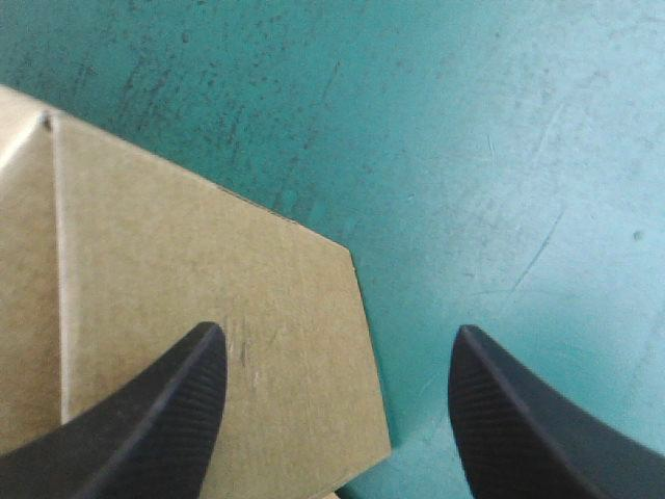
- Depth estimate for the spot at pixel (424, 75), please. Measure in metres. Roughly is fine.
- 0.28 metres
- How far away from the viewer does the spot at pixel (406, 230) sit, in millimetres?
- 270 millimetres
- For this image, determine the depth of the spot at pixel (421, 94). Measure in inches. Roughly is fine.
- 11 inches
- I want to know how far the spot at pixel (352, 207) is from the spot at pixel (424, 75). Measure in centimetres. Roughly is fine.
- 8 centimetres
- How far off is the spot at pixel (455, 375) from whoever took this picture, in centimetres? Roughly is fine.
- 11 centimetres
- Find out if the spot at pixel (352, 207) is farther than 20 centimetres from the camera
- Yes
